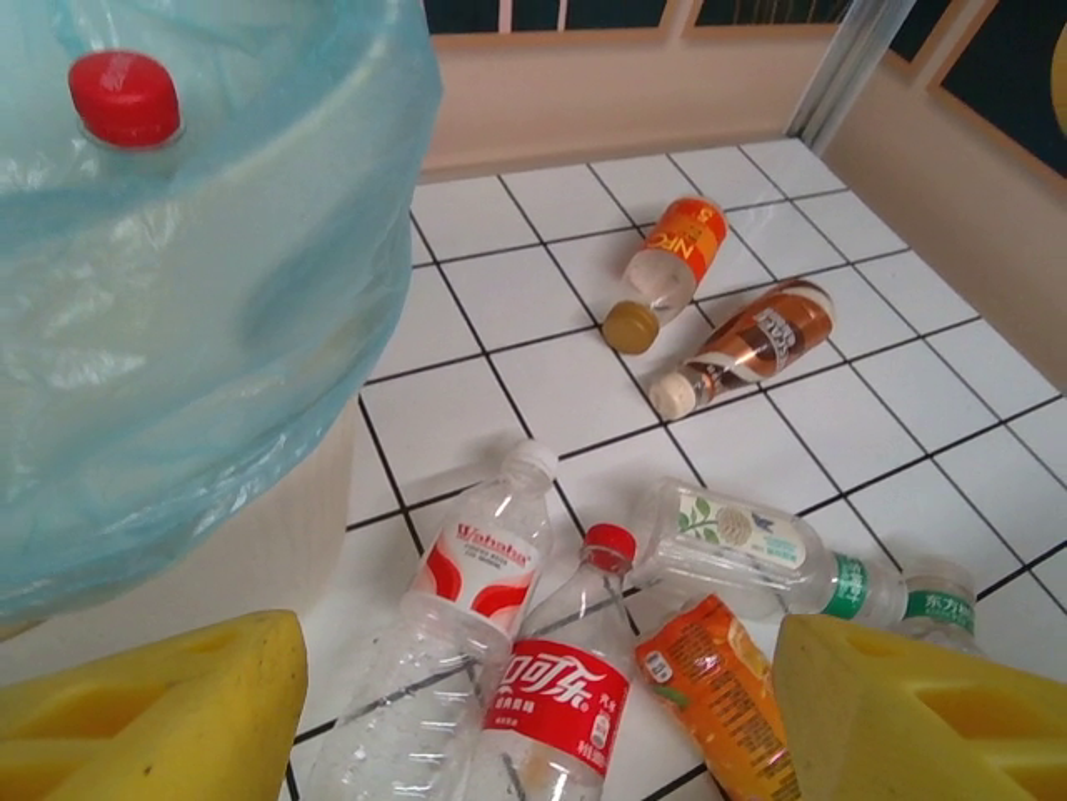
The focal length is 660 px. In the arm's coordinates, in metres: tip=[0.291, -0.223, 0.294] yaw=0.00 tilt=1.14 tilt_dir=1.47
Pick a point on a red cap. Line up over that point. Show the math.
Red cap: pixel (124, 92)
Going straight down, the gripper lands: below the image
Error right in the image ≈ -0.126 m
Error up in the image ≈ 0.173 m
Image right, in the arm's axes = (cos(yaw), sin(yaw)) = (cos(0.00), sin(0.00)) = (1.000, 0.000)
Image up, in the arm's axes = (-sin(yaw), cos(yaw)) = (0.000, 1.000)
Move = error right · image right + error up · image up = -0.126 · (1.000, 0.000) + 0.173 · (0.000, 1.000) = (-0.126, 0.173) m
New position = tip + move = (0.291, -0.223) + (-0.126, 0.173) = (0.165, -0.050) m
Distance to move = √((-0.126)² + 0.173²) = 0.214 m
Lined up already (within 0.02 m)? 0.214 ≥ 0.02, so no
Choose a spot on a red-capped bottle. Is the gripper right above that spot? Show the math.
Red-capped bottle: pixel (551, 726)
Going straight down, the gripper lands: below the image
Error right in the image ≈ 0.056 m
Error up in the image ≈ 0.039 m
Image right, in the arm's axes = (cos(yaw), sin(yaw)) = (cos(0.00), sin(0.00)) = (1.000, 0.000)
Image up, in the arm's axes = (-sin(yaw), cos(yaw)) = (0.000, 1.000)
Move = error right · image right + error up · image up = 0.056 · (1.000, 0.000) + 0.039 · (0.000, 1.000) = (0.056, 0.039) m
New position = tip + move = (0.291, -0.223) + (0.056, 0.039) = (0.347, -0.184) m
Distance to move = √(0.056² + 0.039²) = 0.068 m
Lined up (within 0.02 m)? 0.068 ≥ 0.02, so no
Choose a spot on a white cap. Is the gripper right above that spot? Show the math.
White cap: pixel (672, 392)
Going straight down, the gripper lands: below the image
Error right in the image ≈ 0.152 m
Error up in the image ≈ 0.267 m
Image right, in the arm's axes = (cos(yaw), sin(yaw)) = (cos(0.00), sin(0.00)) = (1.000, 0.000)
Image up, in the arm's axes = (-sin(yaw), cos(yaw)) = (0.000, 1.000)
Move = error right · image right + error up · image up = 0.152 · (1.000, 0.000) + 0.267 · (0.000, 1.000) = (0.152, 0.267) m
New position = tip + move = (0.291, -0.223) + (0.152, 0.267) = (0.443, 0.044) m
Distance to move = √(0.152² + 0.267²) = 0.307 m
Lined up (within 0.02 m)? 0.307 ≥ 0.02, so no
